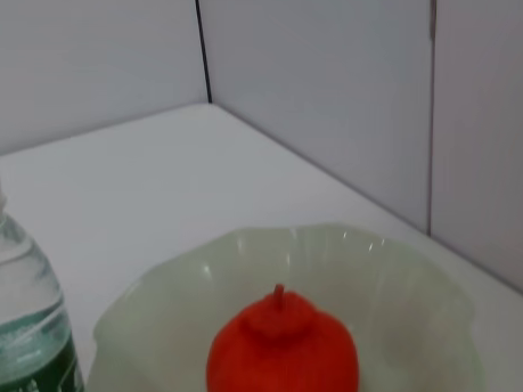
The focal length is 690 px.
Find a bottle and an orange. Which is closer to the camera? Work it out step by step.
Bottle: at (7, 321), depth: about 31.7 cm
Orange: at (283, 358), depth: about 36.8 cm
Compare the depths: 31.7 < 36.8
Closer: bottle
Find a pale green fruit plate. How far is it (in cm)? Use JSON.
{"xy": [417, 292], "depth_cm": 43.1}
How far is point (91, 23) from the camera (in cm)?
74.6
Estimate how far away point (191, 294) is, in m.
0.44
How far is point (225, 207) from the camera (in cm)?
61.7
